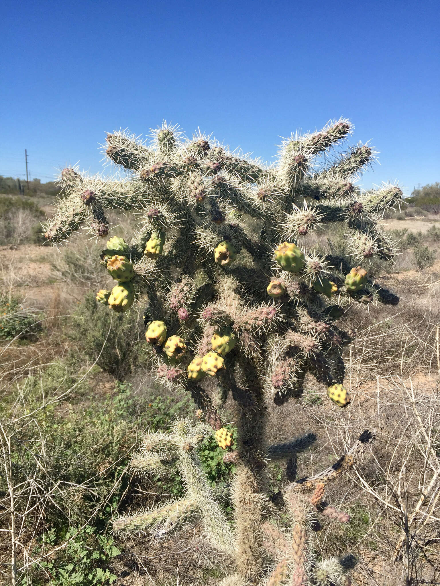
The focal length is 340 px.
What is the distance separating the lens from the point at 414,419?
336 centimetres

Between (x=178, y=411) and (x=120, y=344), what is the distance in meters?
2.25

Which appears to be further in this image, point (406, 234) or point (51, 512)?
point (406, 234)

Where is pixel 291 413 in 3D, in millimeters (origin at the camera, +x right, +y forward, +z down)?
(948, 4512, 1591)

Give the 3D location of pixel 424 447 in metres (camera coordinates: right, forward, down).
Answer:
(1.49, 2.49, 1.13)

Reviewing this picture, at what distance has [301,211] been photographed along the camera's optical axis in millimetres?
1398

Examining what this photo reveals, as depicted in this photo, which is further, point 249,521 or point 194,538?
point 194,538

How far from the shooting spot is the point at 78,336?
6.02 m

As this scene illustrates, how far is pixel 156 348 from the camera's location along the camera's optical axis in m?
1.53

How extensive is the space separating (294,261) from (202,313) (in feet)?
1.50

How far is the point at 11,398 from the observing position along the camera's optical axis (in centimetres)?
412

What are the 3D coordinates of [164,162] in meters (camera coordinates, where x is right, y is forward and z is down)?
(-0.23, 1.42, -0.54)

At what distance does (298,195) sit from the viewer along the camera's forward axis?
1.60 metres

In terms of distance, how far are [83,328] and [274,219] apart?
527 cm

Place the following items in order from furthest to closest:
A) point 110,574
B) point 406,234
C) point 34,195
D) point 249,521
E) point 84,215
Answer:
1. point 34,195
2. point 406,234
3. point 110,574
4. point 249,521
5. point 84,215

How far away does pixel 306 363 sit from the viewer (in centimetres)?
154

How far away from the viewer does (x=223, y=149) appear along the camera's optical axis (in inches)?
62.4

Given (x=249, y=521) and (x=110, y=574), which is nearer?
(x=249, y=521)

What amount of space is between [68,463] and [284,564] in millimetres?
2276

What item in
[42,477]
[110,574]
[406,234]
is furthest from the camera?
[406,234]

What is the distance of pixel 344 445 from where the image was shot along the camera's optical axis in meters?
2.18

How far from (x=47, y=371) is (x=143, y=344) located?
1.59 metres

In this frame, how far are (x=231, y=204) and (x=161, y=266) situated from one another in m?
0.41
